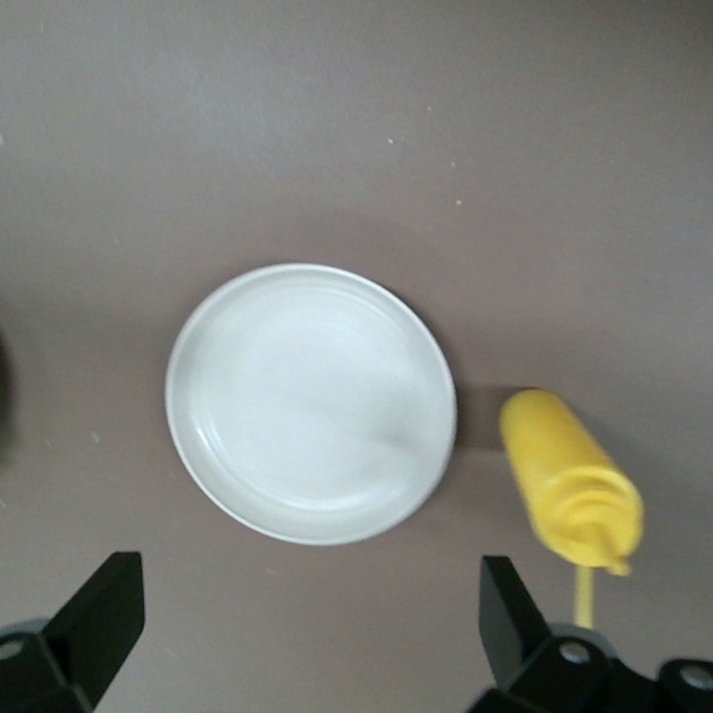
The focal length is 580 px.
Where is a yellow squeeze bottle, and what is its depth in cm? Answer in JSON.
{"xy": [584, 505], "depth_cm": 25.3}
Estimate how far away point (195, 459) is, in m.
0.411
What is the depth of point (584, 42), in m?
0.341
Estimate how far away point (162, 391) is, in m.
0.428
